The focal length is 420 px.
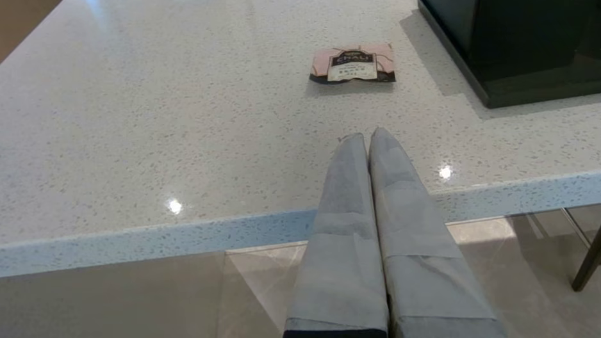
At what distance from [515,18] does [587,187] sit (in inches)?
6.77

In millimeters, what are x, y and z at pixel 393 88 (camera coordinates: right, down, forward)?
(93, -81, 413)

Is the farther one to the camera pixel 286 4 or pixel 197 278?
pixel 197 278

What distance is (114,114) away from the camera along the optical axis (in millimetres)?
442

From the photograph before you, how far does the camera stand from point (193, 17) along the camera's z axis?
607 millimetres

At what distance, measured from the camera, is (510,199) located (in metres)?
0.310

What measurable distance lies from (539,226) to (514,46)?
106.2 centimetres

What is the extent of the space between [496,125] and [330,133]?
5.72 inches

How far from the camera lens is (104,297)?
0.657 m

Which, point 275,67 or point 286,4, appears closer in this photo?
point 275,67

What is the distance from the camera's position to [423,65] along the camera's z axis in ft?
1.441

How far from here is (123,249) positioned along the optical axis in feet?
1.108

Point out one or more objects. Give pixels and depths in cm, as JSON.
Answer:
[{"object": "counter", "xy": [110, 94], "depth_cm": 47.4}]

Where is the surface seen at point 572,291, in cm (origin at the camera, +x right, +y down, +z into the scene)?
(75.9, 34.2, 110.5)

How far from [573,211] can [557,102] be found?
1.113 m

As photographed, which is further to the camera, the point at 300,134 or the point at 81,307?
the point at 81,307

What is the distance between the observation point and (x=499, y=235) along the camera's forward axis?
4.143 feet

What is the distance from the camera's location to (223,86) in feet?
1.497
